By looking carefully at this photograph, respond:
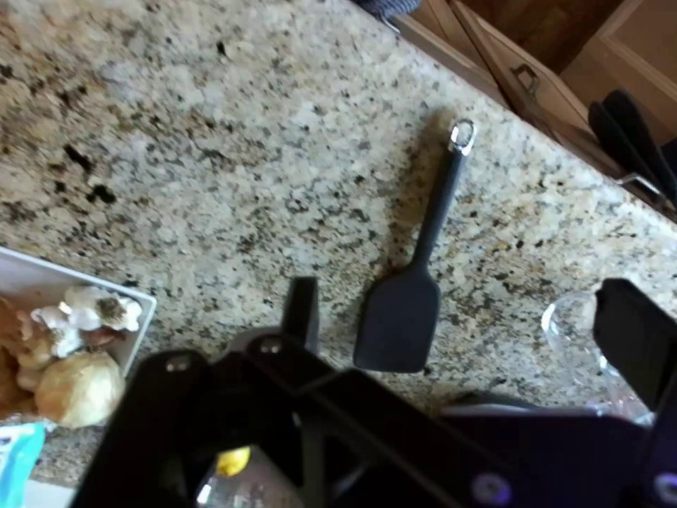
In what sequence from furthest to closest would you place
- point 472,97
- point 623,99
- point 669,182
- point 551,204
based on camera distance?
point 623,99, point 669,182, point 551,204, point 472,97

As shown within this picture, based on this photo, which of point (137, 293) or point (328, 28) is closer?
point (328, 28)

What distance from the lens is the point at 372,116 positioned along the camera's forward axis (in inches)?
18.57

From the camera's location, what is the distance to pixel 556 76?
1288mm

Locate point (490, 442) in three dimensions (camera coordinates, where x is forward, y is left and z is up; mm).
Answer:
(88, -26, -32)

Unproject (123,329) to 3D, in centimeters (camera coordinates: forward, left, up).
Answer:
(59.5, 24.1, -8.5)

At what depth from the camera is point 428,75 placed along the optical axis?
448 millimetres

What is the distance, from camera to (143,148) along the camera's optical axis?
492mm

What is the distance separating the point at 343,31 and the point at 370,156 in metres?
0.117

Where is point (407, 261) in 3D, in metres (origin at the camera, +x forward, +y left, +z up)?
(0.581, -0.078, -0.008)

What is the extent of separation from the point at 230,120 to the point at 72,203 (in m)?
0.191

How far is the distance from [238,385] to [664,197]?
739 millimetres

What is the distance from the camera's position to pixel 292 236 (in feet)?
1.831

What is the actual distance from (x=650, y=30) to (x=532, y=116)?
2.022ft

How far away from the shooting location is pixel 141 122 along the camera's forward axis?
0.475m

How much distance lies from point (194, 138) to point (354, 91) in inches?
6.06

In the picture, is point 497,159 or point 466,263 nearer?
point 497,159

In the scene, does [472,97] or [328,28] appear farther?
[472,97]

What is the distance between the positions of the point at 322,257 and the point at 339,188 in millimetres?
93

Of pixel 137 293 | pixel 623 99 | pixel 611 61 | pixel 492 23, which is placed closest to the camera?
pixel 137 293

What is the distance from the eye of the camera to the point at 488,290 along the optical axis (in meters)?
0.612

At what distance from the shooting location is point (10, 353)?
62.7 cm

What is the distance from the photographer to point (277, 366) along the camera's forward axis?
11.0 cm
